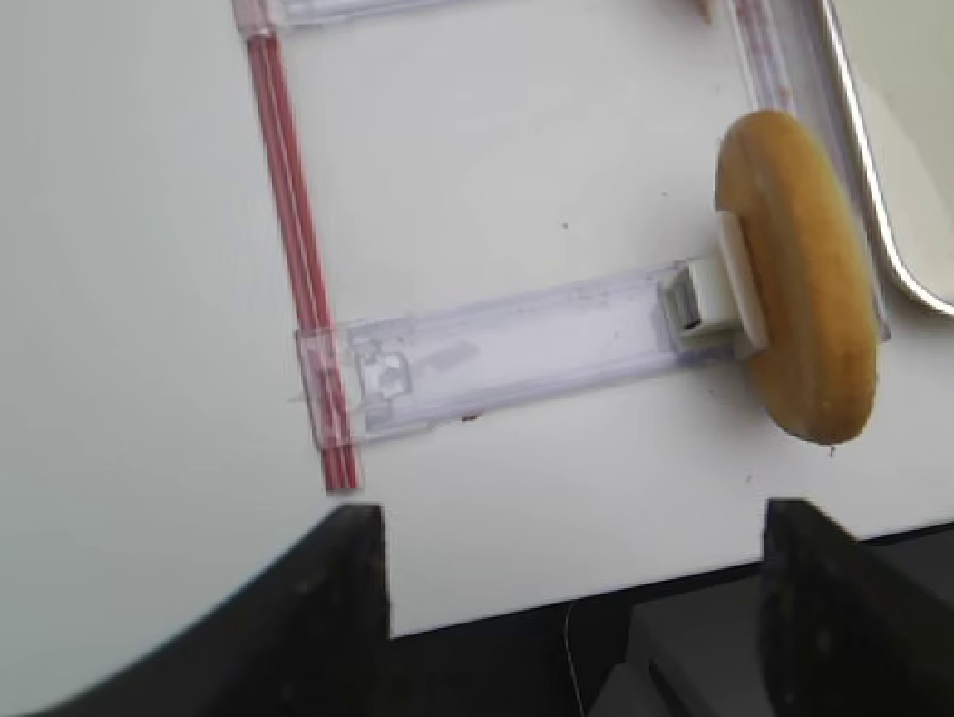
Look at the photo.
In the left-right direction, the red strip at (340,465) is displaced from the claw by 2.9 inches left.
From the viewpoint of this photo, the red strip at (340,465) is 11.3 inches away.
